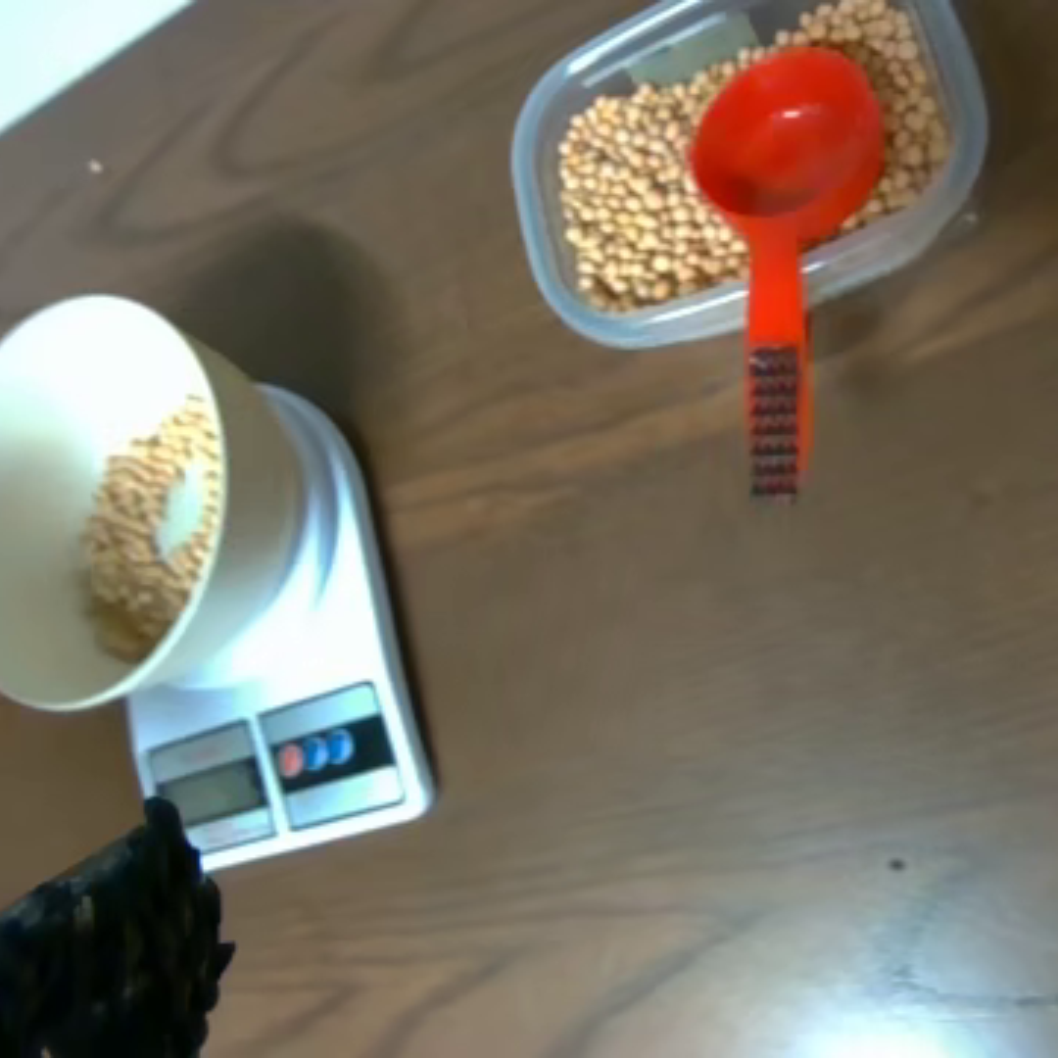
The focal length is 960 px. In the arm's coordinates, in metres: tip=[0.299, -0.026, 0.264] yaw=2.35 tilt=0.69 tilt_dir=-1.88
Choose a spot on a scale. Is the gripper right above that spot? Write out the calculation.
Scale: pixel (280, 753)
Spot straight below the gripper: (921, 740)
Offset right in the image ≈ -0.276 m
Offset up in the image ≈ -0.012 m
Image right, in the arm's axes = (cos(yaw), sin(yaw)) = (cos(2.35), sin(2.35)) = (-0.703, 0.711)
Image up, in the arm's axes = (-sin(yaw), cos(yaw)) = (-0.711, -0.703)
Move = offset right × image right + offset up × image up = -0.276 × (-0.703, 0.711) + (-0.012) × (-0.711, -0.703) = (0.203, -0.188) m
Goal = tip + move = (0.299, -0.026) + (0.203, -0.188) = (0.502, -0.214) m
Length of the move = √(0.203² + (-0.188)²) = 0.277 m
Lined up (within 0.02 m)? 0.277 ≥ 0.02, so no
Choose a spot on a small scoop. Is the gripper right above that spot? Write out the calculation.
Small scoop: pixel (789, 136)
Spot straight below the gripper: (921, 740)
Offset right in the image ≈ -0.030 m
Offset up in the image ≈ 0.211 m
Image right, in the arm's axes = (cos(yaw), sin(yaw)) = (cos(2.35), sin(2.35)) = (-0.703, 0.711)
Image up, in the arm's axes = (-sin(yaw), cos(yaw)) = (-0.711, -0.703)
Move = offset right × image right + offset up × image up = -0.030 × (-0.703, 0.711) + 0.211 × (-0.711, -0.703) = (-0.129, -0.170) m
Goal = tip + move = (0.299, -0.026) + (-0.129, -0.170) = (0.170, -0.196) m
Length of the move = √((-0.129)² + (-0.170)²) = 0.213 m
Lined up (within 0.02 m)? 0.213 ≥ 0.02, so no
